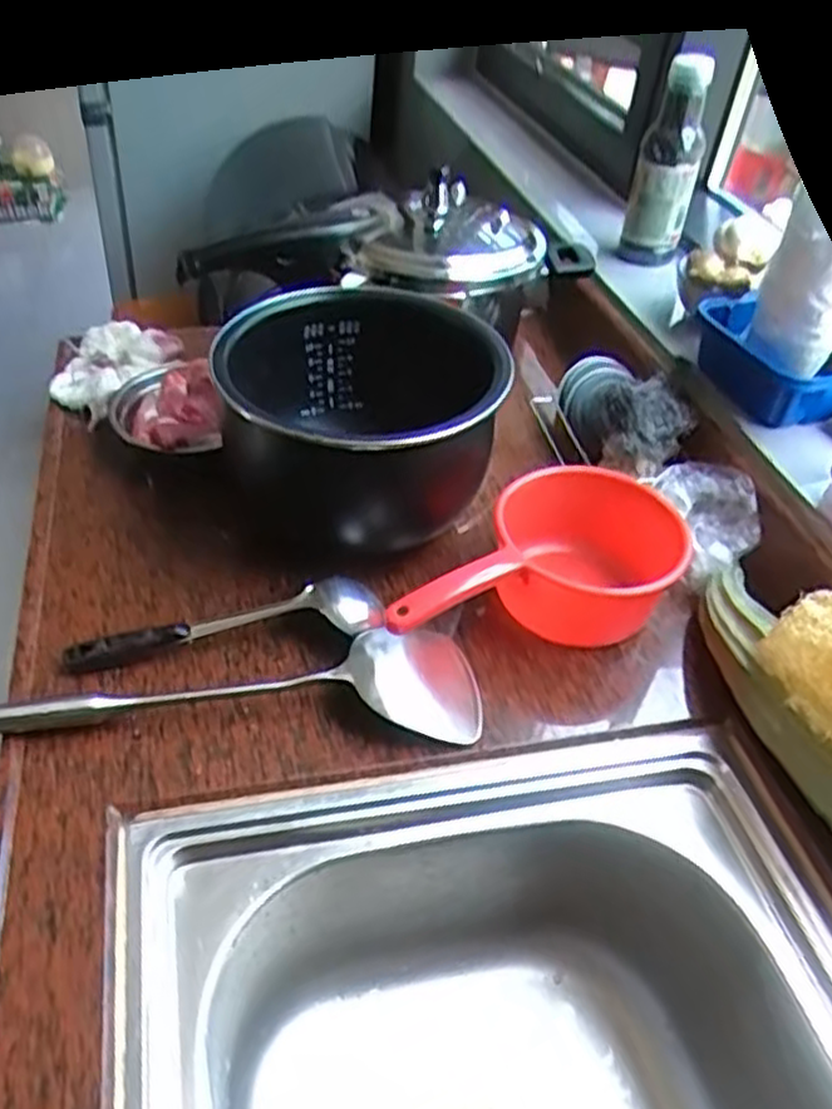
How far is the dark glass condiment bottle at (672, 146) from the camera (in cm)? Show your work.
Edges: (700, 52), (640, 263)
Real size ≈ 23.1 cm
Size in the image = sqrt((700 - 640)^2 + (263 - 52)^2) = 219 px
Focal length ≈ 820 px
Distance = focal length * real size / size in the image = 820 * 23.1 / 219 = 86.5 cm
